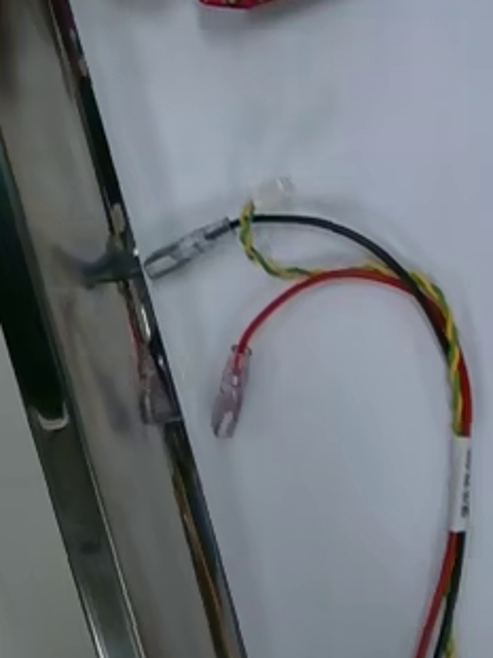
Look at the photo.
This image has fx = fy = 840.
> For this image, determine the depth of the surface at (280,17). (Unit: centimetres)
17.7 centimetres.
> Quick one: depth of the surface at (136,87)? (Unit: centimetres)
18.8 centimetres.
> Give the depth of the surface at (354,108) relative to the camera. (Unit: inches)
7.0 inches.
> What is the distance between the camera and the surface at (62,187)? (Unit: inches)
7.2 inches.
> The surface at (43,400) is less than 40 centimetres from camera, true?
Yes.
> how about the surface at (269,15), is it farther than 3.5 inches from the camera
Yes.
